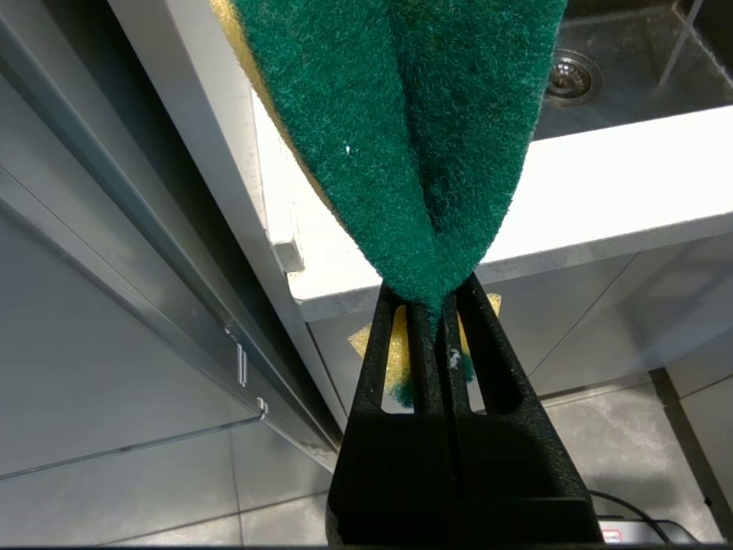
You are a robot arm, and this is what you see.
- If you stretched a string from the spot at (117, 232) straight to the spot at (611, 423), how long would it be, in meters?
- ~1.145 meters
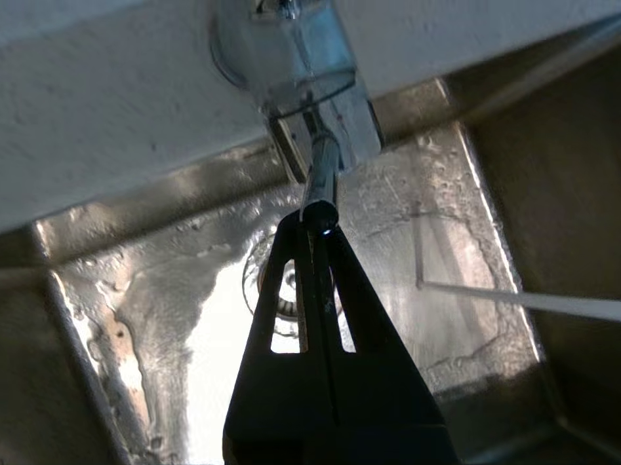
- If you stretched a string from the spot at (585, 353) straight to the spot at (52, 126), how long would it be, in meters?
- ~0.491 meters
